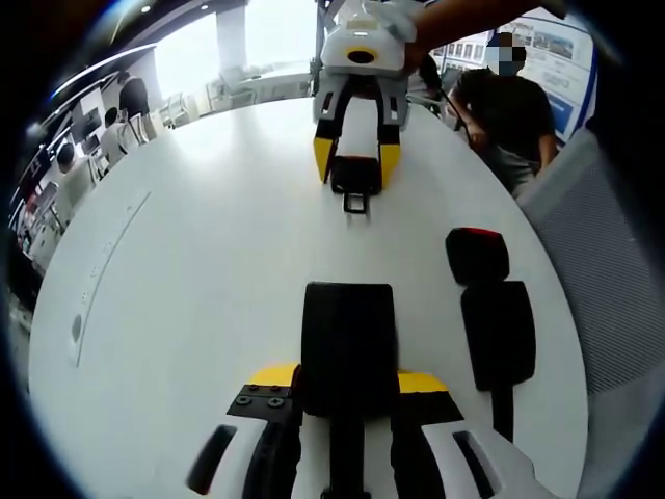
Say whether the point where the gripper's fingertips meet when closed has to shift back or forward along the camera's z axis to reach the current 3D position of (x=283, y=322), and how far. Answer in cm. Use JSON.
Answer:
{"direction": "forward", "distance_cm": 2.3}

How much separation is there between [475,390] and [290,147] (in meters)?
0.35

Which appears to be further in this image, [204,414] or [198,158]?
[198,158]

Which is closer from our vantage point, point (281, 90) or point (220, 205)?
point (220, 205)

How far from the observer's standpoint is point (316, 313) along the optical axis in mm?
108

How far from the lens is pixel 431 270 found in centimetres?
16.5

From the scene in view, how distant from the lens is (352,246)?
0.578ft

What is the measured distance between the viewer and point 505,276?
0.14m

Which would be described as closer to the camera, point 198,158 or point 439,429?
point 439,429

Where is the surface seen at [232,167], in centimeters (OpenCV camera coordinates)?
(-15.5, -13.5, 25.5)

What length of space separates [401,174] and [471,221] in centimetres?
10.0

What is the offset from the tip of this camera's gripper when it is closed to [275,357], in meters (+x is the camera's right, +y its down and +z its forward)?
(-0.047, -0.001, 0.010)

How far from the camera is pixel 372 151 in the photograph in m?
0.28

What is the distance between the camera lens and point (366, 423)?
103mm

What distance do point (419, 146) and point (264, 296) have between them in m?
0.32

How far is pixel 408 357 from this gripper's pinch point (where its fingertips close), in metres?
0.04

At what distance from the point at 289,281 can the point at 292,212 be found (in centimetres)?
7.5

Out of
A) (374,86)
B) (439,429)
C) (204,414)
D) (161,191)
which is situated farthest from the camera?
(161,191)

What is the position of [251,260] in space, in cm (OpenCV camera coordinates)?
(-7.5, -0.4, 16.7)

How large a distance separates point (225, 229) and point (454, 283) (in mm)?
208

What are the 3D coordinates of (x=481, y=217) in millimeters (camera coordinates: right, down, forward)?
(153, -53, 208)

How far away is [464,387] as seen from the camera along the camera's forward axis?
113 millimetres

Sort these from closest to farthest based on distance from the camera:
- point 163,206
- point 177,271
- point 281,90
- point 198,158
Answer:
1. point 177,271
2. point 163,206
3. point 198,158
4. point 281,90

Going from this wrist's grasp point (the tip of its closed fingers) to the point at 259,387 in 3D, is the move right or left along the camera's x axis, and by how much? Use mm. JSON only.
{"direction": "left", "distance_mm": 39}

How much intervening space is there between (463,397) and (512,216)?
231 millimetres

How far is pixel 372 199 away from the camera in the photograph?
0.698 feet

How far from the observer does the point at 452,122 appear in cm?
79.1
